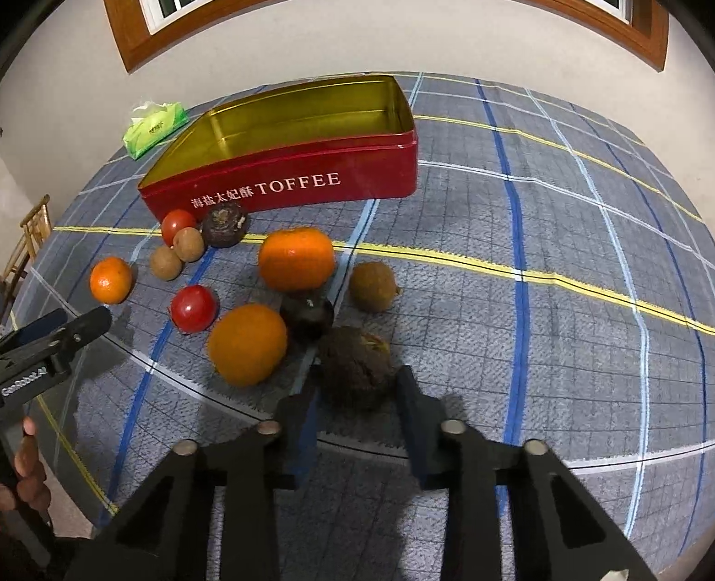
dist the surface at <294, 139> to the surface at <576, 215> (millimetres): 284
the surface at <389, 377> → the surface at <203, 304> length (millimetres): 108
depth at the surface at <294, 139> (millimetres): 270
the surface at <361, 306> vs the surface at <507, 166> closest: surface at <361, 306>
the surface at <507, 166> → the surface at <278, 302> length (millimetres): 226
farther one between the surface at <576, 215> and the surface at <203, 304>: surface at <576, 215>
